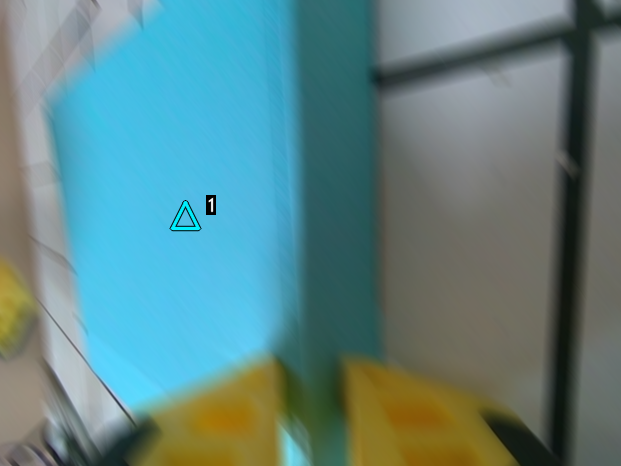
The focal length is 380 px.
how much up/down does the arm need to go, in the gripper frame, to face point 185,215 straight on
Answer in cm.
up by 2.8 cm

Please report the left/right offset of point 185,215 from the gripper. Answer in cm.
left by 3.8 cm

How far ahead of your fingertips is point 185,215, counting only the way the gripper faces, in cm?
3.4 cm

